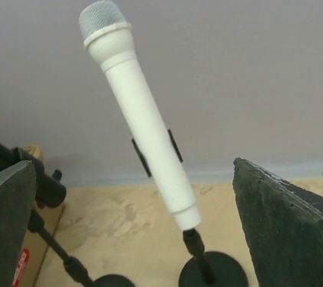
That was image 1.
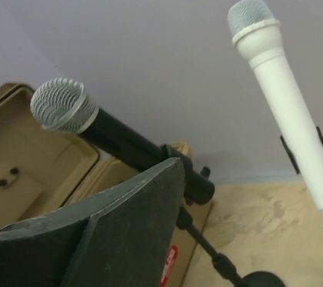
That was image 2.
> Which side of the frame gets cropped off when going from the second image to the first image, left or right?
Left.
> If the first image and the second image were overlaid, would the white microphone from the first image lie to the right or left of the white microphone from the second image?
Left.
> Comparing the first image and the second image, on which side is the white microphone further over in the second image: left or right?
Right.
